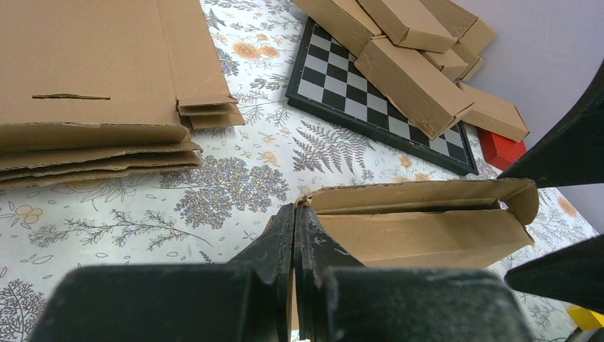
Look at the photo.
[request] What's the front-to-back distance from the point at (178, 222) to the point at (372, 115), relative to the camera in mm?
[reply] 178
[request] Find the depth of the point at (251, 136). Use mm.
[reply] 366
[request] How far away from the viewer does the point at (469, 115) sit in mm?
[reply] 528
